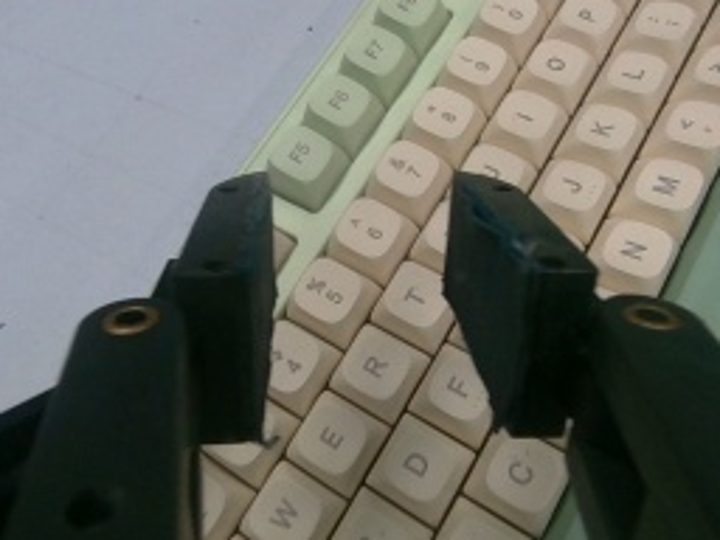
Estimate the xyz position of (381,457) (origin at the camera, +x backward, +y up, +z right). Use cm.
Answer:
(-13.5, -4.1, 0.4)

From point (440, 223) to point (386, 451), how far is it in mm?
56

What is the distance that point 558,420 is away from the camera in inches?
3.47

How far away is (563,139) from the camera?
0.525 ft

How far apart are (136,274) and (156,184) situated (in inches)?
1.40

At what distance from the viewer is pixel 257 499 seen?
0.431ft

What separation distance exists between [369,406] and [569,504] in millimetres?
45

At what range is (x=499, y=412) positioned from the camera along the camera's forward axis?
0.09m

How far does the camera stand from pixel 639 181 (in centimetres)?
14.8

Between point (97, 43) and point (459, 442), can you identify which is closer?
point (459, 442)

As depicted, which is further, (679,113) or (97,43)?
(97,43)

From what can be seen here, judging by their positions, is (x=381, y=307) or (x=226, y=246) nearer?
(x=226, y=246)

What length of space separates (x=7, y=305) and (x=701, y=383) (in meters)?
0.21

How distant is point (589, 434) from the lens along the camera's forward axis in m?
0.08

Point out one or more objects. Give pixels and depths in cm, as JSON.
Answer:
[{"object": "keyboard", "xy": [577, 82], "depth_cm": 16.3}]

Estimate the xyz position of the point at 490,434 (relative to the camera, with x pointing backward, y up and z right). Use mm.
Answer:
(-134, -36, 28)

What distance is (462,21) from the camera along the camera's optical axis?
17.9cm

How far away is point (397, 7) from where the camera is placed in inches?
6.91
